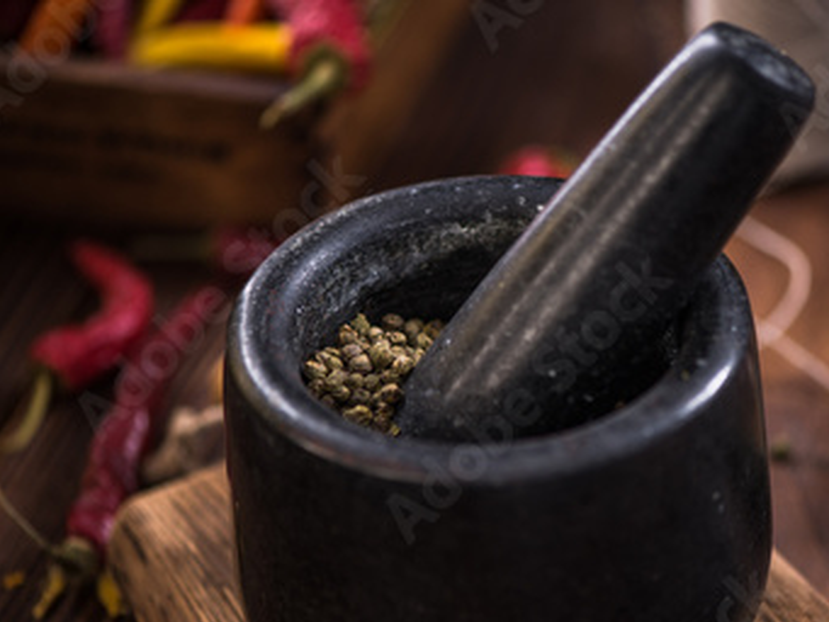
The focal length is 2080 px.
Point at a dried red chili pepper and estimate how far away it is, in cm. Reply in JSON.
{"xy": [120, 453], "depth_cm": 57.4}
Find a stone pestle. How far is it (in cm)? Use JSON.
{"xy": [616, 249], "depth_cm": 43.4}
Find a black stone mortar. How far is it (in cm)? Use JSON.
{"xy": [487, 518], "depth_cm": 41.6}
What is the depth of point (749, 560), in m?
0.453
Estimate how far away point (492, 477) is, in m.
0.412
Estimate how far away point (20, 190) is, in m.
0.685
